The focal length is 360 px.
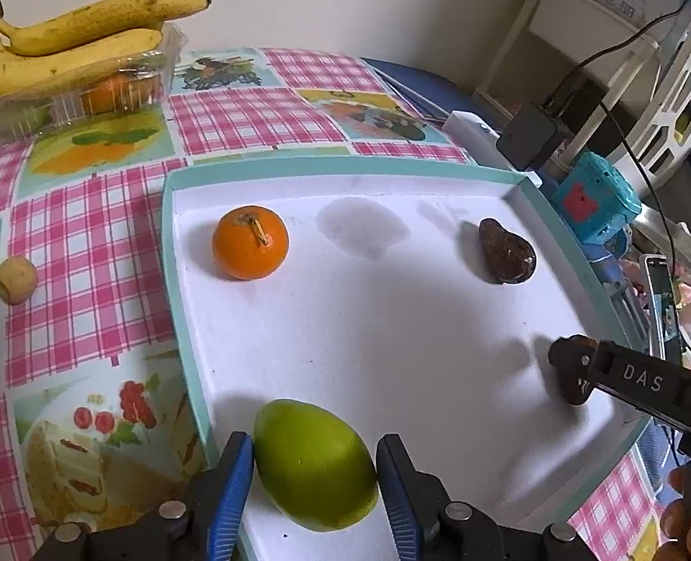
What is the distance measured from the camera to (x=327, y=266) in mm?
190

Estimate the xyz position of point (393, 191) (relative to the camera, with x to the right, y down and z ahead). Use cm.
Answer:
(3.3, -6.2, 24.4)

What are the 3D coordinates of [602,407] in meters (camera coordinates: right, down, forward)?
(0.195, 0.082, 0.207)

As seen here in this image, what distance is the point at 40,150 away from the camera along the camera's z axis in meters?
0.19

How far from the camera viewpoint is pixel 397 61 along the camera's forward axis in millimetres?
477

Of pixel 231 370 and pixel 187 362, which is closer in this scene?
pixel 187 362

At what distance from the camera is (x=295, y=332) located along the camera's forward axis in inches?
6.41

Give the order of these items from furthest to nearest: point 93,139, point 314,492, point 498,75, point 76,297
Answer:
point 498,75 > point 93,139 > point 76,297 > point 314,492

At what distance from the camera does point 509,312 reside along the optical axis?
0.22 meters

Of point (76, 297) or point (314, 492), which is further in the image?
point (76, 297)

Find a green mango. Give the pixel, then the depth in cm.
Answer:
(314, 465), 9.6 cm

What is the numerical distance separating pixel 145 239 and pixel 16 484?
0.14m

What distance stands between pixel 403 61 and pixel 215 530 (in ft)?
1.93

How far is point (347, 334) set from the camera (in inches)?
6.72

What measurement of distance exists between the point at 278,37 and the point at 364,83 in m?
0.13

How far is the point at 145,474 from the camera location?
110mm

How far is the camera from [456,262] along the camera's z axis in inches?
8.91

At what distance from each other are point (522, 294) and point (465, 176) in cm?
9.8
